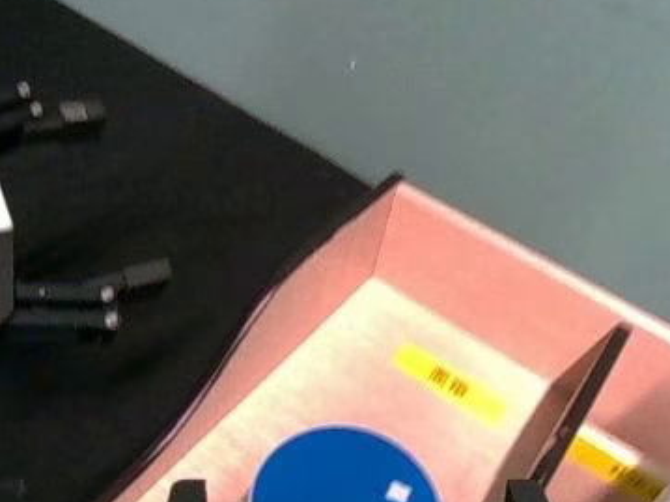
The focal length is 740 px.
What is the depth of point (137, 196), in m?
0.489
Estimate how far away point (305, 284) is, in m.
0.280
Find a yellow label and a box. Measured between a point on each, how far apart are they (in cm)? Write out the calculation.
Yellow label: at (415, 362), depth ≈ 31.1 cm
Box: at (420, 327), depth ≈ 32.5 cm
Difference across the image ≈ 1.5 cm
Depth difference = 32.5 − 31.1 = 1.4 cm
Straight-line distance = √(difference across the image² + depth difference²) = √(1.5² + 1.4²) = 2.1 cm
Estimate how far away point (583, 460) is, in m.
0.251
